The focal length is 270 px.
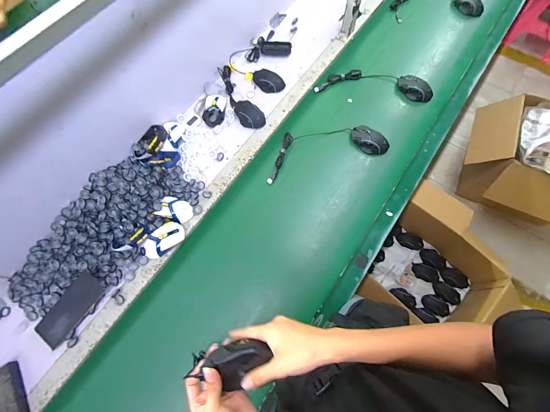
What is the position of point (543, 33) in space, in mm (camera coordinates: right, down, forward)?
(1654, -1066, 1647)

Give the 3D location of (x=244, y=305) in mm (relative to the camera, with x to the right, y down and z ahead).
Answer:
(-83, 270, 723)

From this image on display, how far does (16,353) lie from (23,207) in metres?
0.347

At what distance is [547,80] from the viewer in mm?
1657

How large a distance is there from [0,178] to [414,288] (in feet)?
4.647

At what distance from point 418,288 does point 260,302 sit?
827 millimetres

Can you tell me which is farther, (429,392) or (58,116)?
(58,116)

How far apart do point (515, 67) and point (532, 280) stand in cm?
133.4

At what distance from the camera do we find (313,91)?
0.895 m

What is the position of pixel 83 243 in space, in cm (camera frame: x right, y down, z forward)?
(-49.7, 9.7, 69.4)

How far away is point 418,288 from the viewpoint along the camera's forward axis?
1186mm

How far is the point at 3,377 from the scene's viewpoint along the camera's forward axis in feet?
1.973

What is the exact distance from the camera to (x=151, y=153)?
77.6cm

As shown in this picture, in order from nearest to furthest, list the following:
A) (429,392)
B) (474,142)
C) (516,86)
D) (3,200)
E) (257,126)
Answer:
(429,392) < (3,200) < (257,126) < (474,142) < (516,86)

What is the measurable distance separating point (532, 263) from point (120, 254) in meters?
1.776

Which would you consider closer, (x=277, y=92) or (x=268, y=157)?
(x=268, y=157)

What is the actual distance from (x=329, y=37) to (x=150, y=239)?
925 millimetres

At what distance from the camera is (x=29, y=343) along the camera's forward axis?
2.075 ft

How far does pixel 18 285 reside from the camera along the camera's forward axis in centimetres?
66.9

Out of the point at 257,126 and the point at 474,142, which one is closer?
the point at 257,126

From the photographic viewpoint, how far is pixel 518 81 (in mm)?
1688

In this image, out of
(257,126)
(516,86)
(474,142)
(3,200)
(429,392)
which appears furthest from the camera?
(516,86)

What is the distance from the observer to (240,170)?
808 mm
